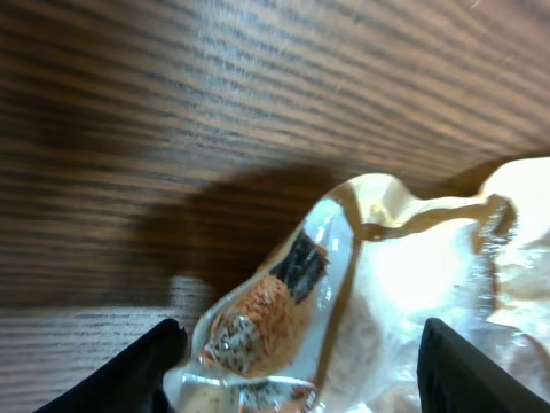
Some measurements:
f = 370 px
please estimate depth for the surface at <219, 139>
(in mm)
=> ~94 mm
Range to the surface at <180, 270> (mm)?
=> ~104 mm
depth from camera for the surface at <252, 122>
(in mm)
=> ~95 mm
